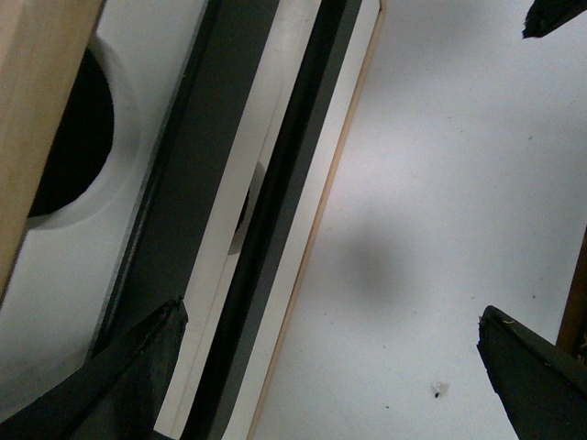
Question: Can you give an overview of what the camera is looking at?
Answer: The camera looks at a tilted view of a pale, flat surface beside several long white and dark strips. A light tan piece and a dark round opening in a white panel are at the upper left. Dark gripper parts show at the lower edges.

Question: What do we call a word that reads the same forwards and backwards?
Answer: A palindrome

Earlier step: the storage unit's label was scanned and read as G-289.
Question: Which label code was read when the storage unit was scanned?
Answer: The label code was G-289.

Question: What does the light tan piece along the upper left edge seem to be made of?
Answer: It seems to be made of wood.

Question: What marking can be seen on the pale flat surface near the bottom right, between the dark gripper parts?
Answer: There is a small dark smudge or speck on it.

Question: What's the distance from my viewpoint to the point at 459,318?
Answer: 228 mm.

